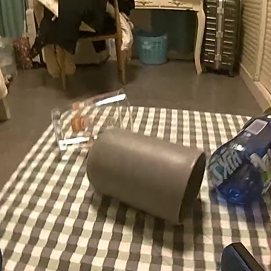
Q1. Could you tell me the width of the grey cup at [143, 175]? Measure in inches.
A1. 2.6 in

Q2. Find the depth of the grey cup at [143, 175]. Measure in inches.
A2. 8.8 in

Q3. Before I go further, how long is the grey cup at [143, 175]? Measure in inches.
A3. 4.6 in

